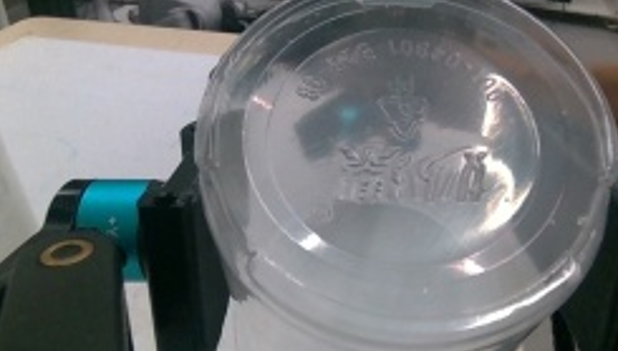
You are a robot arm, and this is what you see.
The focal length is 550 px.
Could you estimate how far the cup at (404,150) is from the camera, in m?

0.084

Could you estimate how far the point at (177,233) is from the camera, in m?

0.082

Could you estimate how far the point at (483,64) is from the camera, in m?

0.091

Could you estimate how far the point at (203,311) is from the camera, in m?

0.088

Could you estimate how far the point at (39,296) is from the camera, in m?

0.065

